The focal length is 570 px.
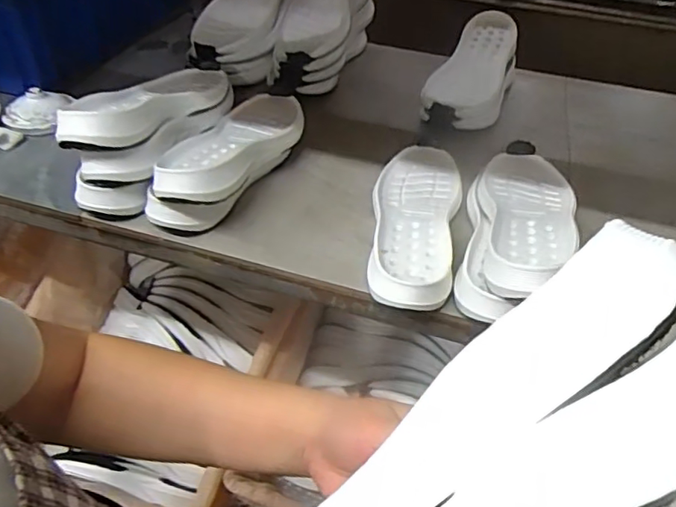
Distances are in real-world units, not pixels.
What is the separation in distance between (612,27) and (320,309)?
1228 millimetres

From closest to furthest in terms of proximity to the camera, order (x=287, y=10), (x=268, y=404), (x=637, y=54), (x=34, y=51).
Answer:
1. (x=268, y=404)
2. (x=34, y=51)
3. (x=287, y=10)
4. (x=637, y=54)

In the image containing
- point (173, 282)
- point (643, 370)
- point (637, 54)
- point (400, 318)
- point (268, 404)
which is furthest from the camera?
point (637, 54)

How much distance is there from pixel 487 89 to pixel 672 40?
3.569ft

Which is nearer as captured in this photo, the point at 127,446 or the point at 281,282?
the point at 127,446

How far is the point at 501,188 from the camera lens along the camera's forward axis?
701 mm

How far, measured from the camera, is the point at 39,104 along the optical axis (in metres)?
0.84

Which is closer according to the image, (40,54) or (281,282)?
(281,282)

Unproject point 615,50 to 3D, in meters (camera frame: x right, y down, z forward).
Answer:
(0.820, -0.600, 1.688)

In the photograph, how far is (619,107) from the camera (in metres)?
0.96

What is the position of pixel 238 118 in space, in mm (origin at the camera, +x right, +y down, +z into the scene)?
(-141, -192, 812)

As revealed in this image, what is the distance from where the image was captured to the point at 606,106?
96.4 centimetres

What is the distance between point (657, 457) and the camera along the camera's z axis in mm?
197

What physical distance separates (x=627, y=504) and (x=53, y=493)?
9.28 inches

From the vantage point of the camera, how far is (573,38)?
5.619ft

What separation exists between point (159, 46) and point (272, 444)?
91.3 cm

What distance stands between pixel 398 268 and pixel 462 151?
34.7 cm

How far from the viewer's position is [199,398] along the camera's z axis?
1.286ft

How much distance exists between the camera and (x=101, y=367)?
399 millimetres

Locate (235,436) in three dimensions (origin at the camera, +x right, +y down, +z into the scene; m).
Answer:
(-0.069, 0.122, 0.382)

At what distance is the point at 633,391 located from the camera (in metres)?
0.20

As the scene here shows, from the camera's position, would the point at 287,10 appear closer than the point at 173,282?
Yes

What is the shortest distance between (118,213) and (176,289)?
0.53 metres
